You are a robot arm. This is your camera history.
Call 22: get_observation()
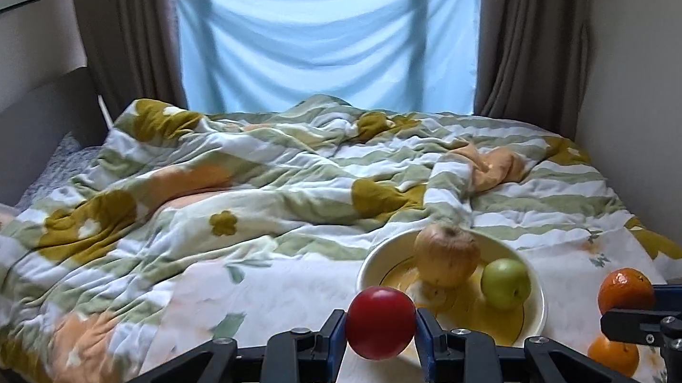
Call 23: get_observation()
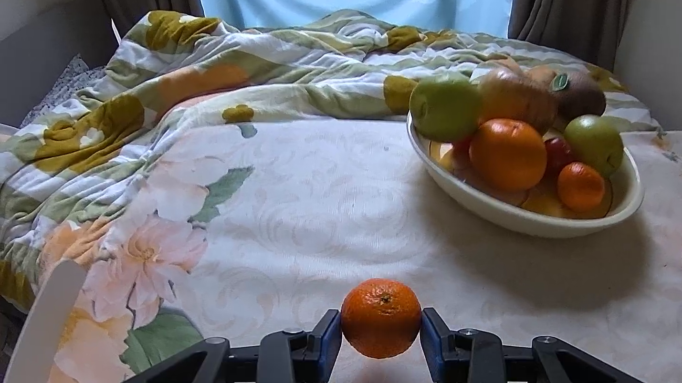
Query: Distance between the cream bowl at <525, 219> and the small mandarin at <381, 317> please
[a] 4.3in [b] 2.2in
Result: [a] 4.3in
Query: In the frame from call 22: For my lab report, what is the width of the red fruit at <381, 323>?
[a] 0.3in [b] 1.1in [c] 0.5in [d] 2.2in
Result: [b] 1.1in
